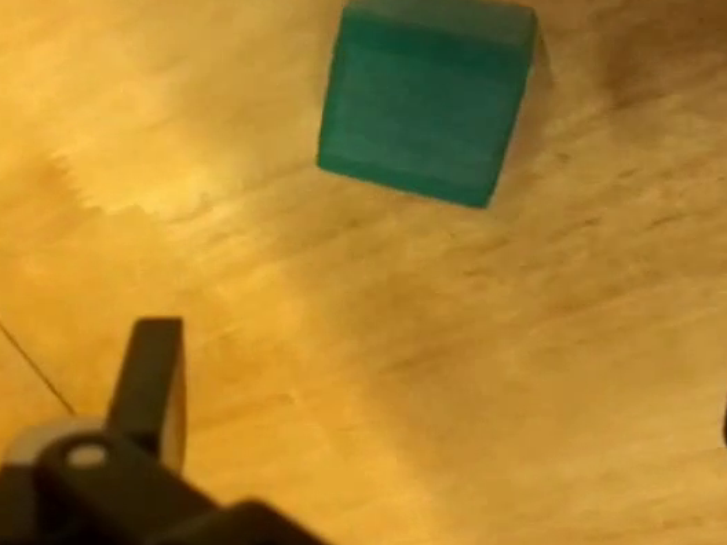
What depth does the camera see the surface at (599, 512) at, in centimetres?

31.1 centimetres

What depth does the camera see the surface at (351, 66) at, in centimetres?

21.1 centimetres

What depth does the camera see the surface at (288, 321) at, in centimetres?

29.7 centimetres

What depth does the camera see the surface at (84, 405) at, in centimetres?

33.4 centimetres

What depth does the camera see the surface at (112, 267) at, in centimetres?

30.0 centimetres

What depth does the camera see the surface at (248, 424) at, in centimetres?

32.1 centimetres

